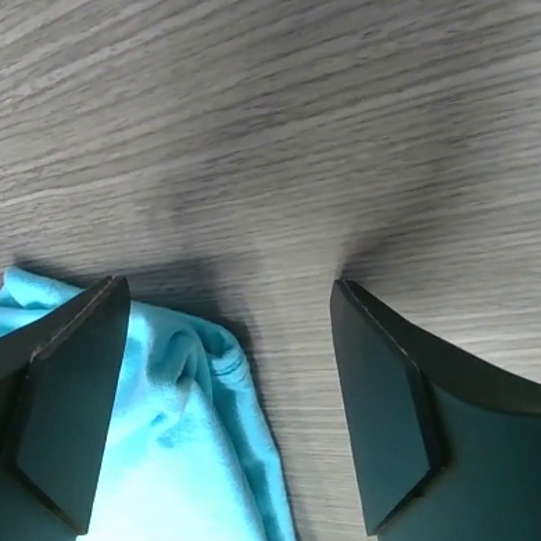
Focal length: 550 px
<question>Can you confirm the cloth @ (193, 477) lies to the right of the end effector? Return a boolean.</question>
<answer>False</answer>
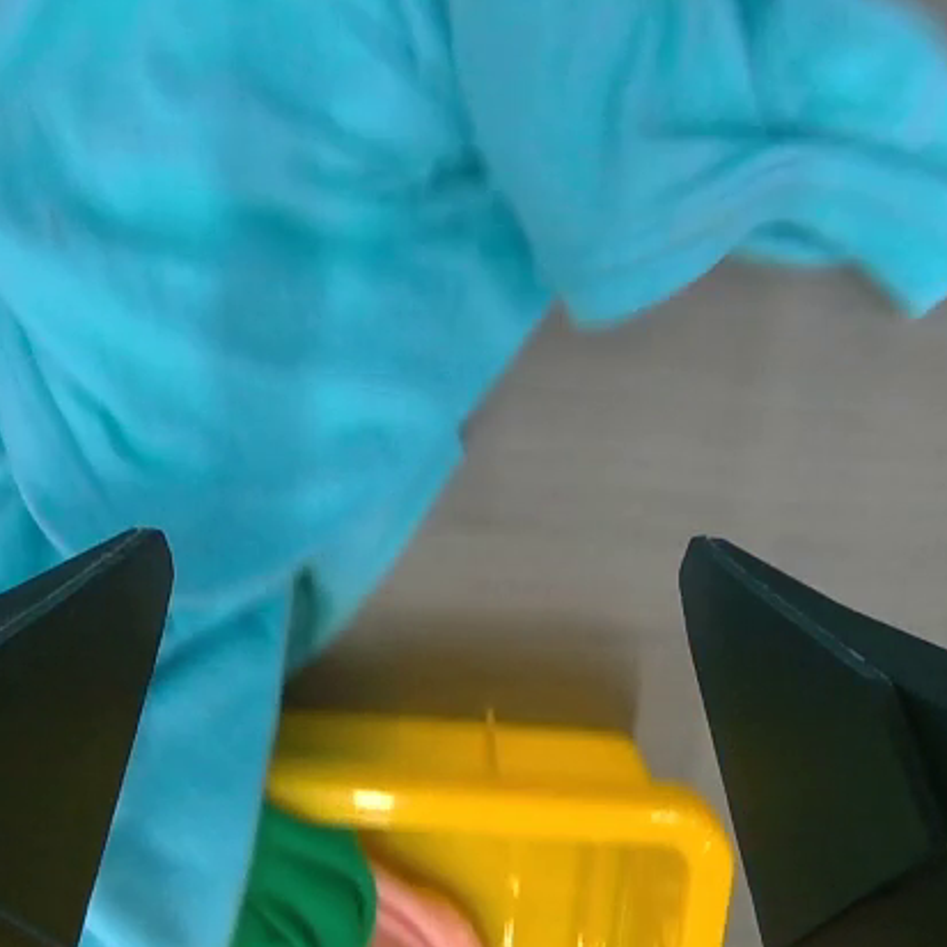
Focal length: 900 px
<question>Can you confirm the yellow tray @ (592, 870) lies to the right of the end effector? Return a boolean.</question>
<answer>True</answer>
